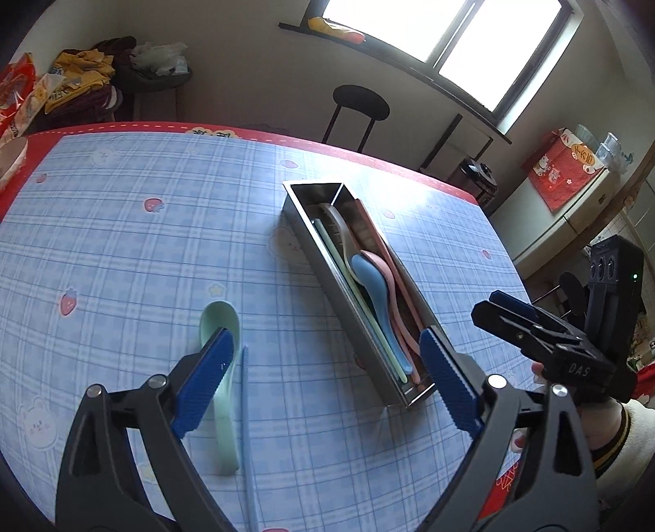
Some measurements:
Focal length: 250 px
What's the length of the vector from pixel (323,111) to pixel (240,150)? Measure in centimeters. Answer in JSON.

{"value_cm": 85.4}

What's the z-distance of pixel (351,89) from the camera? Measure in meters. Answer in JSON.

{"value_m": 0.837}

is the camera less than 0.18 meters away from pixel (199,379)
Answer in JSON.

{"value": true}

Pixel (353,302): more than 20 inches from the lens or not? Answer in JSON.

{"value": false}

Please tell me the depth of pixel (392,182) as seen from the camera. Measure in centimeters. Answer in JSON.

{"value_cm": 48.3}

